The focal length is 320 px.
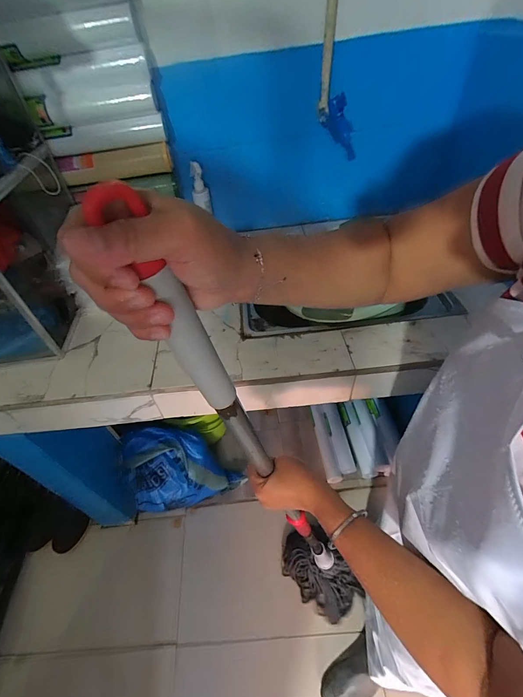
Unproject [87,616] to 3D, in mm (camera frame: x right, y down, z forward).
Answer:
(-585, 896, 1027)

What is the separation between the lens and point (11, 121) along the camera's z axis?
2.069 ft

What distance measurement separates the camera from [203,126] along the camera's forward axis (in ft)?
2.582

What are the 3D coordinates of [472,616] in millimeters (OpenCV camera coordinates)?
(186, 239, 295)

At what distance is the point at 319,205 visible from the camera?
967mm

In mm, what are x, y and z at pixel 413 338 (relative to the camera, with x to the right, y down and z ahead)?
(303, -19, 662)

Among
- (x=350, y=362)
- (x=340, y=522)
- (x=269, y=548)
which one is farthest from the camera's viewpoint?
(x=269, y=548)

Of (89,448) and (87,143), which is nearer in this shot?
(87,143)

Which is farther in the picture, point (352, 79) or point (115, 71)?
point (352, 79)

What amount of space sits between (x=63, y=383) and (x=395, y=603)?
641 mm

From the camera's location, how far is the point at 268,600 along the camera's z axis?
105.5cm

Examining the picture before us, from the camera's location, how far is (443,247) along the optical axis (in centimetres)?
27.7

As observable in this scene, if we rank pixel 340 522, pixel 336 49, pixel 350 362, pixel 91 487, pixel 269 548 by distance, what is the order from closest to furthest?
pixel 340 522
pixel 350 362
pixel 336 49
pixel 91 487
pixel 269 548

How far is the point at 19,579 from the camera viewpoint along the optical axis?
1.093 metres

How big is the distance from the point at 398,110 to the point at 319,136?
21.1 cm

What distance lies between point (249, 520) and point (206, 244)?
1.265 m

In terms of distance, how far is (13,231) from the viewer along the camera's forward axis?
2.082 feet

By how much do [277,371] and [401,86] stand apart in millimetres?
782

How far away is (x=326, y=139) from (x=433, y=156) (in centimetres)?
33.3

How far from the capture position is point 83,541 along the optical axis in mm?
1159

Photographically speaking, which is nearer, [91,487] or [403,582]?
[403,582]

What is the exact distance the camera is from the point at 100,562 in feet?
3.680

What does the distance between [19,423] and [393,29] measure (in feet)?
3.931
